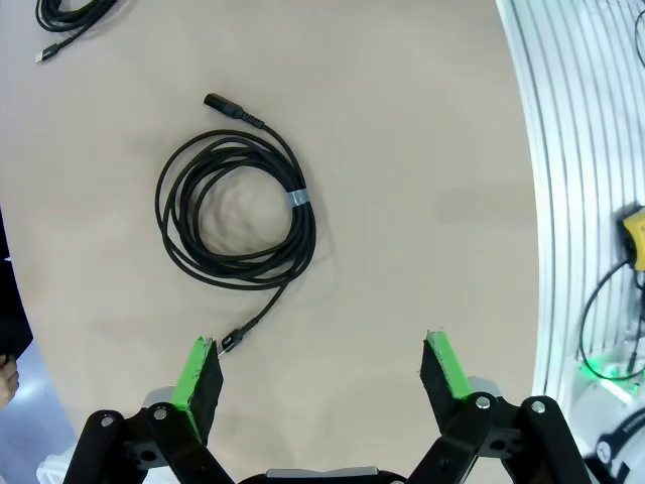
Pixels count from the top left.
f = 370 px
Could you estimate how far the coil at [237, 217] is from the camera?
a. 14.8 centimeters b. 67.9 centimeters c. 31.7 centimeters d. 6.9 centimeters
c.
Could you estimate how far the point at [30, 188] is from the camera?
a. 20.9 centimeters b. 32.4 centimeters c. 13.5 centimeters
b.
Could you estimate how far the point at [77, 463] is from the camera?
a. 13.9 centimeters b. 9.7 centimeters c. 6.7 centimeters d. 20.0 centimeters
c.
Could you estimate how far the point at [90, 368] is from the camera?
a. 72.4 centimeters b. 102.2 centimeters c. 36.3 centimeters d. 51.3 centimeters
c.
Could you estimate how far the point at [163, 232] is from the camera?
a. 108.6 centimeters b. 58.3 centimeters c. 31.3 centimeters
c.
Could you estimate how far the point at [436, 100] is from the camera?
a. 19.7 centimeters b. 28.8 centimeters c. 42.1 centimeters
b.
